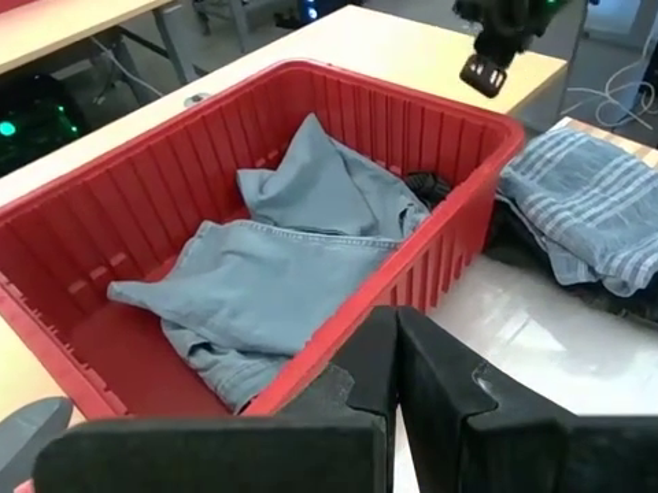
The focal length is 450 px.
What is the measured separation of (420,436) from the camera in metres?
0.081

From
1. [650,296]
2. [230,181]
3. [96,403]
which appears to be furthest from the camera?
[230,181]

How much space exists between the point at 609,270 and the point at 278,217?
1.541 feet

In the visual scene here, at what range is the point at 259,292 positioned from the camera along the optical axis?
22.91 inches

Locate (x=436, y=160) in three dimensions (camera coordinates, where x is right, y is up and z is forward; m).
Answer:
(0.163, 0.129, 0.664)

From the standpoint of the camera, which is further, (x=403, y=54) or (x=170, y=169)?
(x=403, y=54)

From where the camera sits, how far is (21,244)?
0.531 meters

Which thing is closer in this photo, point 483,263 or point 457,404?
point 457,404

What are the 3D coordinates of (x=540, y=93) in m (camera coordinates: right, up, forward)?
(0.478, 0.345, 0.975)

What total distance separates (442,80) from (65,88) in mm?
1876

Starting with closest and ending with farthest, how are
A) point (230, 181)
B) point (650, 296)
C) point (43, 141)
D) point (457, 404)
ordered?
1. point (457, 404)
2. point (650, 296)
3. point (230, 181)
4. point (43, 141)

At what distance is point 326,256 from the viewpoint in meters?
0.599

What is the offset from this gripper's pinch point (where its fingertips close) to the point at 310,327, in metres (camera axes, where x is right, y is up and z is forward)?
(-0.038, -0.079, 0.429)

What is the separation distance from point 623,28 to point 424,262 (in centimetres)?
284.7

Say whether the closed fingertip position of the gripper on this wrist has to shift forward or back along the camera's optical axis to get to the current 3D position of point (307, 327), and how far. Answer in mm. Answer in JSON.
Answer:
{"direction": "forward", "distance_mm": 430}

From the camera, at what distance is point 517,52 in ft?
1.830

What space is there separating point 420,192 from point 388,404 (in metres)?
0.652

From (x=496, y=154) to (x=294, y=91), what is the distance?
1.247 ft

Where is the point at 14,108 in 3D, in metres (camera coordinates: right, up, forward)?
(-1.374, 0.602, 2.000)

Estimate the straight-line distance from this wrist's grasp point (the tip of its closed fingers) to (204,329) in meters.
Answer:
0.488

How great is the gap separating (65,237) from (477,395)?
2.022 feet

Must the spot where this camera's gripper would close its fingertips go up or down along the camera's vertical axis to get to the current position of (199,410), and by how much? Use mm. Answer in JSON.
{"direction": "down", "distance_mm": 173}

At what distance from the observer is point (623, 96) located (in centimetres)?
213.3

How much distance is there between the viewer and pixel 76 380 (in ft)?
1.132

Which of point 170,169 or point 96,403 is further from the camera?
point 170,169

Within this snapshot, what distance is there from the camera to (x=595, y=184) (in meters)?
0.628

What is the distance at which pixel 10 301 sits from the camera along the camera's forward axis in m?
0.410
